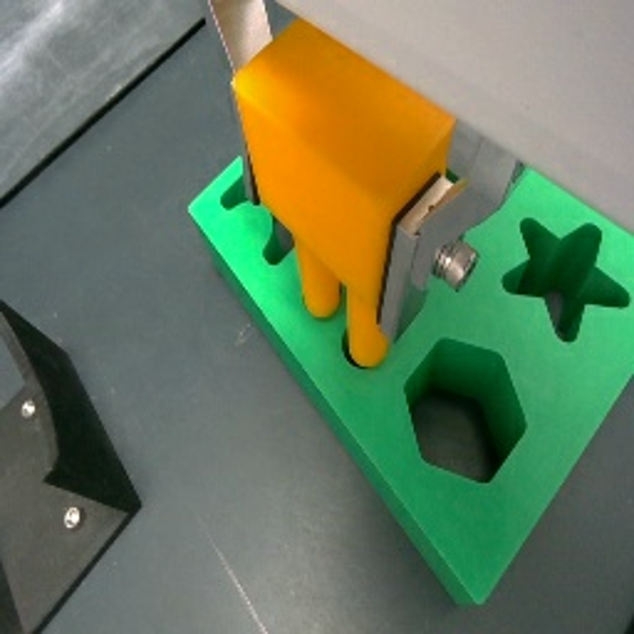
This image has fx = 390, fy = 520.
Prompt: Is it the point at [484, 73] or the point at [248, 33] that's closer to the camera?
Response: point at [484, 73]

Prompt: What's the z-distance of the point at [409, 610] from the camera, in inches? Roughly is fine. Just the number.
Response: 8

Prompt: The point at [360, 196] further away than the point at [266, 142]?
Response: no

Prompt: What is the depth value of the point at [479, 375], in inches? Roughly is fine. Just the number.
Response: 8

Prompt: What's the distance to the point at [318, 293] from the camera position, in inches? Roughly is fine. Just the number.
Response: 8

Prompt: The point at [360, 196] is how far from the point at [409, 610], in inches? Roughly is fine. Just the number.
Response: 6

